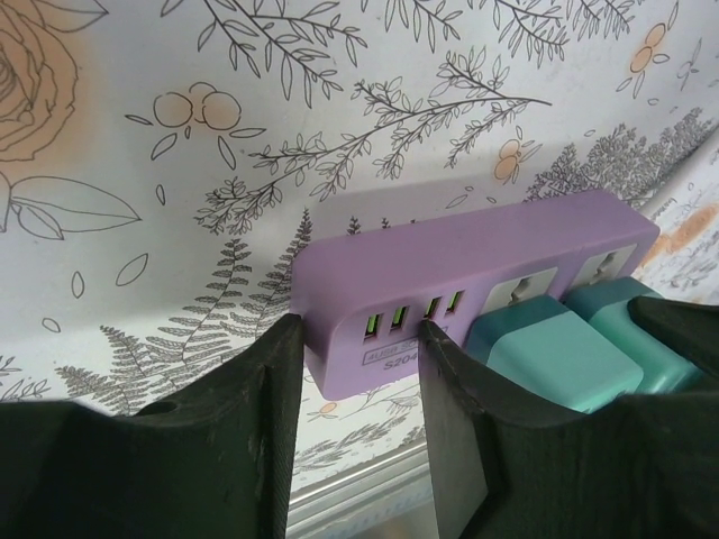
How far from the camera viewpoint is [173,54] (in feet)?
0.30

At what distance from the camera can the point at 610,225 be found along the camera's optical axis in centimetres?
17.5

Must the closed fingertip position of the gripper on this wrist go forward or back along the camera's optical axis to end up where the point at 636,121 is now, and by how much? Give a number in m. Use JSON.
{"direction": "forward", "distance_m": 0.032}

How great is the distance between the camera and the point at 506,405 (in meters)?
0.07

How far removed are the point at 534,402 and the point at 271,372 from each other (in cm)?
5.5

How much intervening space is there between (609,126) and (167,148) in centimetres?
16.6

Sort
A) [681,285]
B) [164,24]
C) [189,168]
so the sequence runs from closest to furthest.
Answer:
[164,24] < [189,168] < [681,285]

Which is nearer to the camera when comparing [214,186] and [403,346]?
[214,186]

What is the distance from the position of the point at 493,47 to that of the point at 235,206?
8.6 cm

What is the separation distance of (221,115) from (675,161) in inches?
8.86

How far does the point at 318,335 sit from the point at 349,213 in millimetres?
40

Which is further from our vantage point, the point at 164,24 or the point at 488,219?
the point at 488,219

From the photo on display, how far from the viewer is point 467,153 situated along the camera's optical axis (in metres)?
0.15

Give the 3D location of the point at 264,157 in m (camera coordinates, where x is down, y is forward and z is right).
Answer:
(-0.030, 0.115, -0.024)

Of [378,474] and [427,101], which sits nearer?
[427,101]

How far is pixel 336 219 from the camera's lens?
141mm

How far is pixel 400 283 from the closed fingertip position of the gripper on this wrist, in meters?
0.03

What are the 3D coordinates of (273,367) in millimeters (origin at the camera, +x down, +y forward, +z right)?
(22, 100, -19)

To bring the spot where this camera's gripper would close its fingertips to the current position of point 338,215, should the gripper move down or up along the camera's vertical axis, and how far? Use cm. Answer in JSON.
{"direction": "up", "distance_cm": 3.6}

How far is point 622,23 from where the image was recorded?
142 mm

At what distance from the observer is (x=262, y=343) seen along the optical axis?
11.5cm

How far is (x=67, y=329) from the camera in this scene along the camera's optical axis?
0.12 meters

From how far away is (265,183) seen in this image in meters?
0.12

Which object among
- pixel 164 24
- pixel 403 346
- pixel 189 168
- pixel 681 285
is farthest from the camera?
pixel 681 285

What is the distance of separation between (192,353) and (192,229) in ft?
0.17

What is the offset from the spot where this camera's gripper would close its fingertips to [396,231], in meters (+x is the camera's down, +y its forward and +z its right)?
(-0.032, 0.003, 0.013)

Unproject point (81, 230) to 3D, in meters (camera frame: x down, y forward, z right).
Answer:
(-0.010, 0.105, -0.066)
